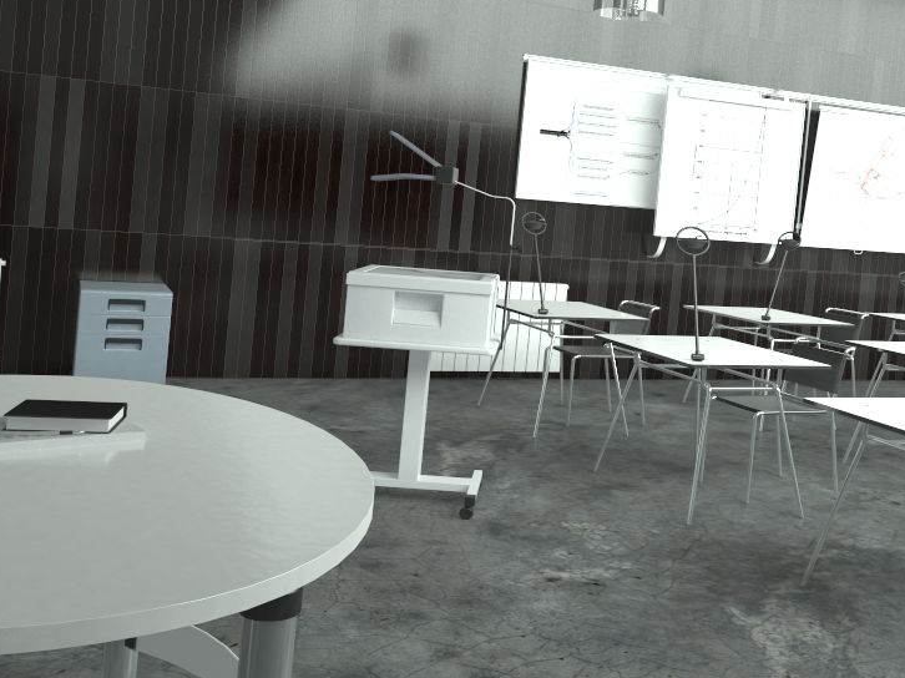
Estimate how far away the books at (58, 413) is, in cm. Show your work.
Edge pixels: (4, 415), (124, 418)
Physical span ~ 22.4 cm
Span in pixels = sqrt((124 - 4)**2 + (418 - 415)**2) = 120 px
Focal length ~ 1110 px
Distance = focal length * physical span / span in pixels = 1110 * 22.4 / 120 = 207.2 cm
